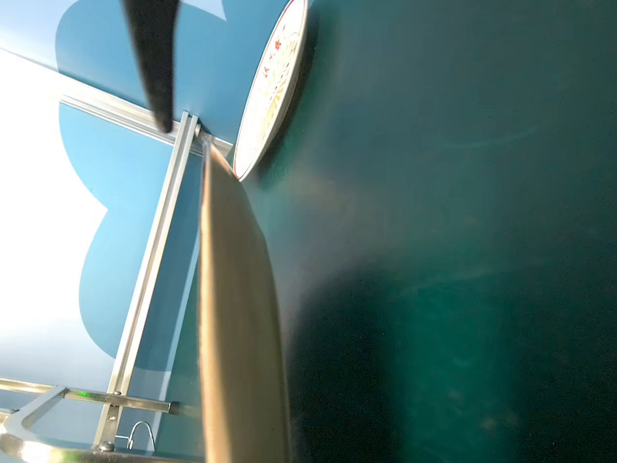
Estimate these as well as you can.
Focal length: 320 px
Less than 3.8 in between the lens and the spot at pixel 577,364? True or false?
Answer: true
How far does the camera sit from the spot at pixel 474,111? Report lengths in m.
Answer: 0.118 m
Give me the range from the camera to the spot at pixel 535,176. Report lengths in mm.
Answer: 95 mm
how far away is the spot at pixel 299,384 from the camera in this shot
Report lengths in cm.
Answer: 15.9 cm
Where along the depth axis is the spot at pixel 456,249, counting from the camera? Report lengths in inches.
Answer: 4.3 in
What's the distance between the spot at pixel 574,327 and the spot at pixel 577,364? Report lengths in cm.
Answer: 0.7 cm
